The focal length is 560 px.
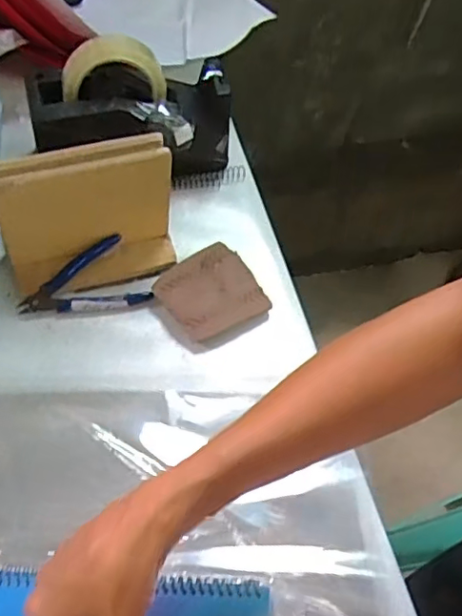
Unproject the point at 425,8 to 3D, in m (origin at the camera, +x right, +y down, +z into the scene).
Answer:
(0.381, -0.587, 1.303)

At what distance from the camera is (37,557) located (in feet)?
1.33

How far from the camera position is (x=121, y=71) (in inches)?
22.49

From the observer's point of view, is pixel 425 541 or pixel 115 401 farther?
pixel 425 541

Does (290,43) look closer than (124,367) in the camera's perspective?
No

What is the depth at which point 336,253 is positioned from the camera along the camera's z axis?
169.0 centimetres

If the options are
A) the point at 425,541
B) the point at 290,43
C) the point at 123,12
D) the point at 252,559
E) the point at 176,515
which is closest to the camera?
the point at 176,515

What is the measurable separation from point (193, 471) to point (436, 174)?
63.41 inches

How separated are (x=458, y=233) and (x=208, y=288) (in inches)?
60.02

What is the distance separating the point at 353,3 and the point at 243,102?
0.837 feet

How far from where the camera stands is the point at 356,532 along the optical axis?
1.475ft

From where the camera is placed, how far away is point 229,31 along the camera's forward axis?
815mm

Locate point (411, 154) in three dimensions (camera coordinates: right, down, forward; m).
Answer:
(0.463, -0.387, 1.630)

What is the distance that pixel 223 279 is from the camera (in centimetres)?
55.5

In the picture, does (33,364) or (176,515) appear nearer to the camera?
(176,515)

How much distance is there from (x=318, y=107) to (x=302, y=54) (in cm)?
13.9

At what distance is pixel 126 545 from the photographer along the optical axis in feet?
0.85

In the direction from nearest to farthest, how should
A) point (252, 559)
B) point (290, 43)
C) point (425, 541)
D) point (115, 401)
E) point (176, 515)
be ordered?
1. point (176, 515)
2. point (252, 559)
3. point (115, 401)
4. point (425, 541)
5. point (290, 43)

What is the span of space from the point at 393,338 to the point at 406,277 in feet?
5.03

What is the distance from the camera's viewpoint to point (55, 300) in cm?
53.1

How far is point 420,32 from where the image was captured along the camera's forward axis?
135.8 cm

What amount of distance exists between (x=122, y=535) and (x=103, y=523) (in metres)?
0.01

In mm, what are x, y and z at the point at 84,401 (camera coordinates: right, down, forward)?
(-132, 85, 487)
